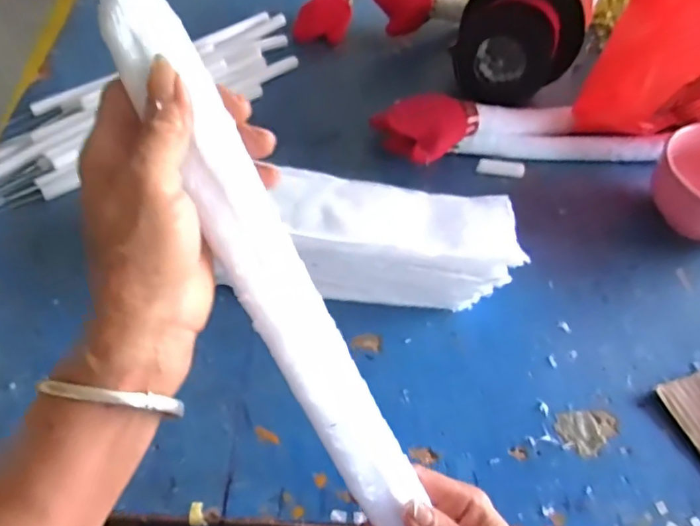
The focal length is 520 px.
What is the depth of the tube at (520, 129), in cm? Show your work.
Opposite edges: (379, 135), (670, 135)
True size ≈ 36.0 cm
Size in pixels = 670 − 379 = 291 px
Depth = focal length × true size ÷ size in pixels = 520 × 36.0 ÷ 291 = 64.3 cm
